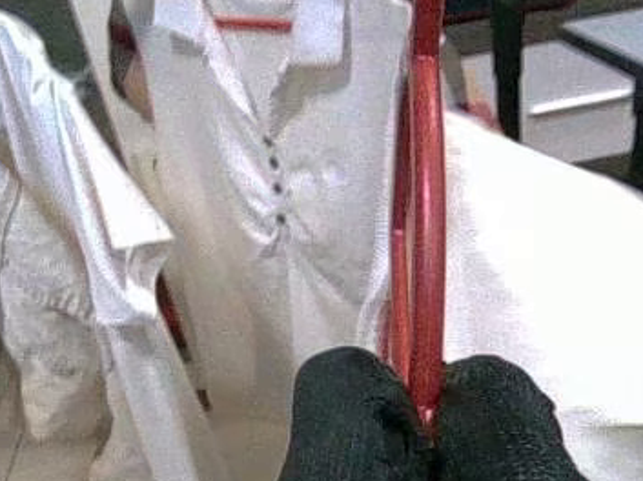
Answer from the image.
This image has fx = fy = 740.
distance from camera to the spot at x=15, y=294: 60.5 cm
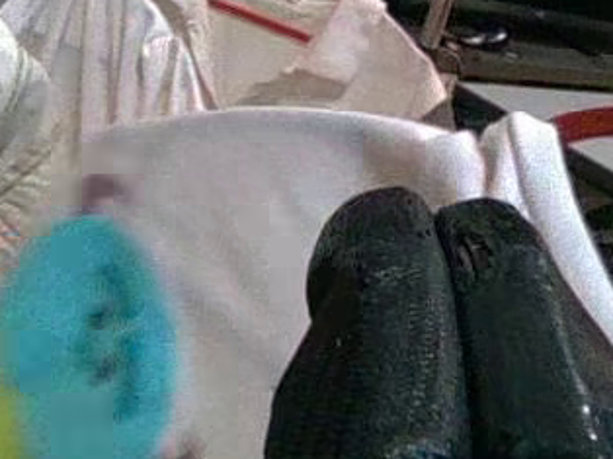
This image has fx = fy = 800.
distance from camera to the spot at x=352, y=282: 7.4 cm
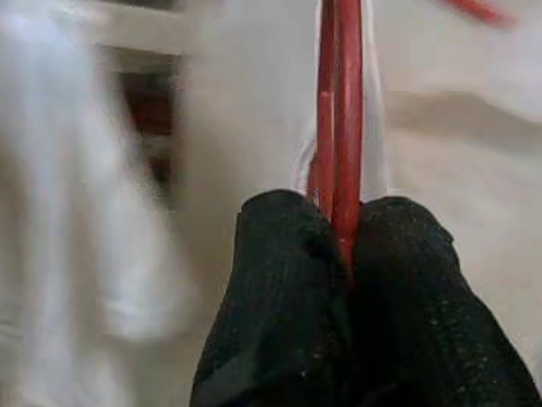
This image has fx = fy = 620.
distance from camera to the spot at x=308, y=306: 6.5 cm
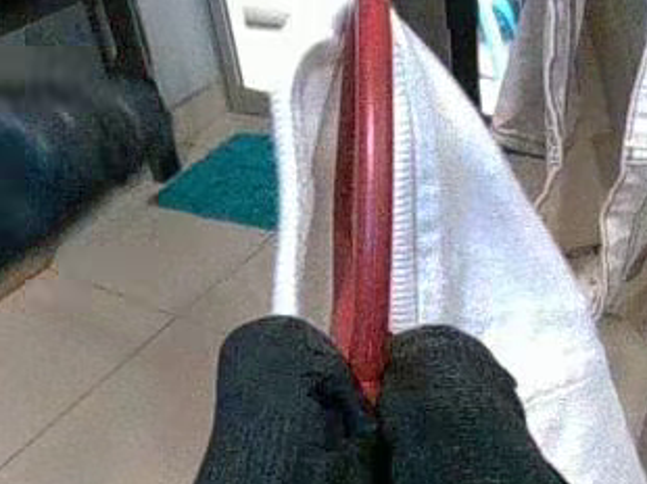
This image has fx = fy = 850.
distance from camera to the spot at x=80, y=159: 11.6 cm
